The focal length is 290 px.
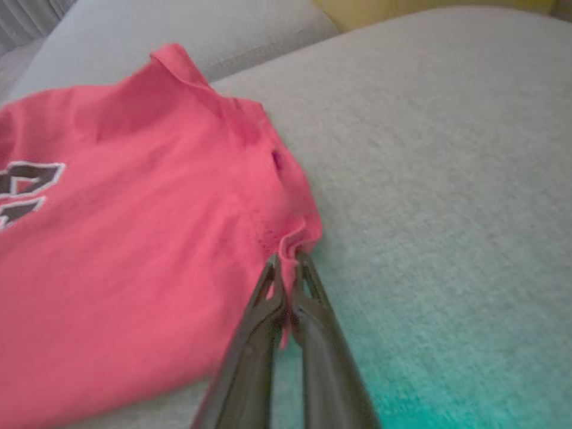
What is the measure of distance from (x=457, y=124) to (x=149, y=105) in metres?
0.188

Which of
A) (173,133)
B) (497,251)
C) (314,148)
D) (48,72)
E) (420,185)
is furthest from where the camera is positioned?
(48,72)

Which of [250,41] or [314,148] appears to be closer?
[314,148]

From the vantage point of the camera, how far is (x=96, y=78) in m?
0.414

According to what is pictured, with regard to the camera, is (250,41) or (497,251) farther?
(250,41)

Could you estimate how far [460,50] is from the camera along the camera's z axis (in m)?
0.220

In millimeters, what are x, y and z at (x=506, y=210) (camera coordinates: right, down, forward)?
(90, -2, 119)

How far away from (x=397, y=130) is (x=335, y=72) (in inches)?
3.71

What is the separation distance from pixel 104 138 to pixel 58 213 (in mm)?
69

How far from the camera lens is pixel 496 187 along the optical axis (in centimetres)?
12.8

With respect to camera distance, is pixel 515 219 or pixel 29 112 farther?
pixel 29 112

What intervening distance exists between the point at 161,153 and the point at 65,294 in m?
0.094

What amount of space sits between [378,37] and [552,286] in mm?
249

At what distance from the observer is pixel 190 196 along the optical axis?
15.3cm

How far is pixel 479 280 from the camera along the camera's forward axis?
102mm

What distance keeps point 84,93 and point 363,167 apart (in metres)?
0.204

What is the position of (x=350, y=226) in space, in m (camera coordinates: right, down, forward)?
(0.028, 0.006, 0.129)

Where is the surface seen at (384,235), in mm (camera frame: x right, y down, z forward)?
(41, 9, 123)

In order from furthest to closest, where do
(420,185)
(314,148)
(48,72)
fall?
(48,72), (314,148), (420,185)

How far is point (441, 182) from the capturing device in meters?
0.135

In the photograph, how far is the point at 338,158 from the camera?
0.529 feet

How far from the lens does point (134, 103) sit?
199 millimetres

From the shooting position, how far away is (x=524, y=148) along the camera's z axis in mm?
140
